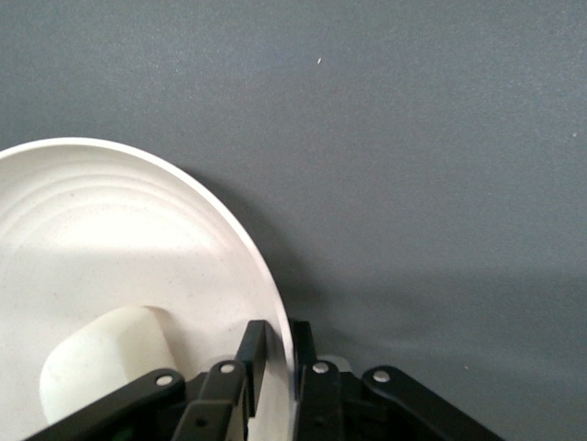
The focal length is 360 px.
Which is at a greater distance from the camera, the spot at 260,265 or the spot at 163,118?

The spot at 163,118

how far is the spot at 102,299 from the spot at 163,118 in real life
Use millimeters.

~91 millimeters

The spot at 215,338 — depth (millimeters)?

~164 millimeters

I'm wondering how far the spot at 221,180 is from the spot at 260,265. Use millimeters.

~49 millimeters

Which is farther away in this picture, the spot at 102,299 or the spot at 57,399?

The spot at 102,299

What distance is there between the spot at 57,399 and the spot at 178,269 (millimeters)?

~67 millimeters

depth of the spot at 221,180
Use millimeters.

~165 millimeters

